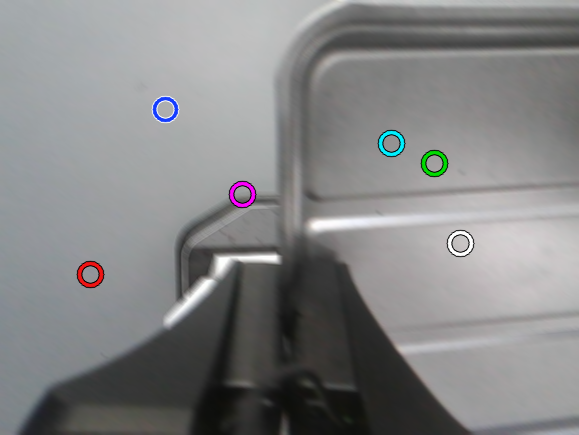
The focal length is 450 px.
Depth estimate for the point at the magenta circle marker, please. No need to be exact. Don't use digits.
ninety-two centimetres
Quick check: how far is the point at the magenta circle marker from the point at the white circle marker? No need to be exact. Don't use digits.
seventy-nine centimetres
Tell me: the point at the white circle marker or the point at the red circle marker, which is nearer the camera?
the point at the white circle marker
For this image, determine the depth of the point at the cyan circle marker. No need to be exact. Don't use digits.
thirteen centimetres
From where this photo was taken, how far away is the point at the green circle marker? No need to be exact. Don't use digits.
thirteen centimetres
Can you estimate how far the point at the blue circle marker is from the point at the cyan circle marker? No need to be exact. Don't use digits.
eighty-three centimetres
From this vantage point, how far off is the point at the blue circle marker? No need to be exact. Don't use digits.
ninety centimetres
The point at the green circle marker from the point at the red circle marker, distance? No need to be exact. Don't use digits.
ninety centimetres
